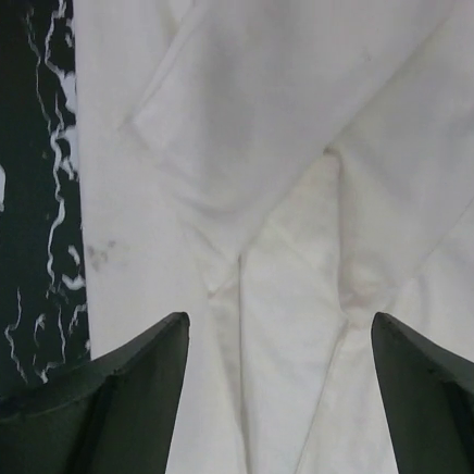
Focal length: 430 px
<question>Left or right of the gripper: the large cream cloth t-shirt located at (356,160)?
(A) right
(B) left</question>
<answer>(A)</answer>
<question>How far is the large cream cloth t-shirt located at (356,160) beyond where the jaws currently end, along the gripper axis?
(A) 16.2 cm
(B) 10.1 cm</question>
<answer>(B)</answer>
